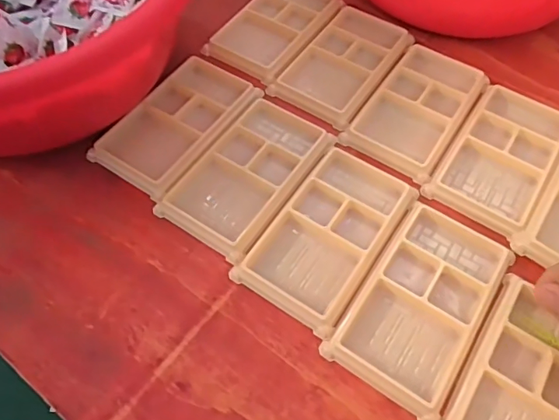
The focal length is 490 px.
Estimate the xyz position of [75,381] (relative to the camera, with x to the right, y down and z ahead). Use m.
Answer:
(-0.127, 0.106, 0.305)

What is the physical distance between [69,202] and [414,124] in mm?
285

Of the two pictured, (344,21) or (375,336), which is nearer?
(375,336)

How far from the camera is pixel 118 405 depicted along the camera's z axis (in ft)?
0.985

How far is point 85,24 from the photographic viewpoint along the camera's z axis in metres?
0.400

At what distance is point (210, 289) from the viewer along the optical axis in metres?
0.338

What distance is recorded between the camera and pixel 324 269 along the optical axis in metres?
0.345

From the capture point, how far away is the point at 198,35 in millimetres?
470

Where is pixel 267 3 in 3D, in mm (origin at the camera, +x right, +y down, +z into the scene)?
(-12, -206, 483)

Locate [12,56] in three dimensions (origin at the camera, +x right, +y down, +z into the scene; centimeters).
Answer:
(-19.1, -11.0, 34.5)

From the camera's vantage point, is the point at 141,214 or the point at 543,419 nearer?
the point at 543,419

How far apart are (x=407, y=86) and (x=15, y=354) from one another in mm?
364

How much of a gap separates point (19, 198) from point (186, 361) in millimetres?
182

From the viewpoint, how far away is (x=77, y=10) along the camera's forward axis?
1.323 feet

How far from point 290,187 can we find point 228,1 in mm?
242

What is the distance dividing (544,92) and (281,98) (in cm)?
23.6

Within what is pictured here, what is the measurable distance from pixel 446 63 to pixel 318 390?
1.007 feet

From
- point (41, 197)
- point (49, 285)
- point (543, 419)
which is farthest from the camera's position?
point (41, 197)

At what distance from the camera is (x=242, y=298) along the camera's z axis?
1.102 ft

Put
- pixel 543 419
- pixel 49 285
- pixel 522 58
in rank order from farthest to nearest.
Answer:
1. pixel 522 58
2. pixel 49 285
3. pixel 543 419

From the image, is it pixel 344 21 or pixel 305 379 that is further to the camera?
pixel 344 21

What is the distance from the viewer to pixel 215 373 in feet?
1.021

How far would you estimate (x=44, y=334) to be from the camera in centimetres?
31.6
